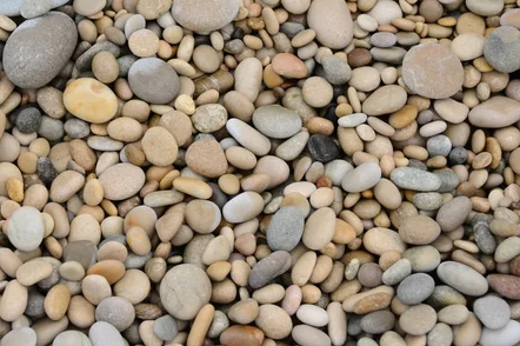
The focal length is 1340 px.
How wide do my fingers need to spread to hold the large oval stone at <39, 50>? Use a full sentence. In reality, the large oval stone at <39, 50> is 4.8 cm wide.
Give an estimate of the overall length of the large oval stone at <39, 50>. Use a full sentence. Taking its longest dimension, the large oval stone at <39, 50> measures about 6.9 cm.
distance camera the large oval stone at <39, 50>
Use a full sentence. The large oval stone at <39, 50> is at a depth of 106.8 cm.
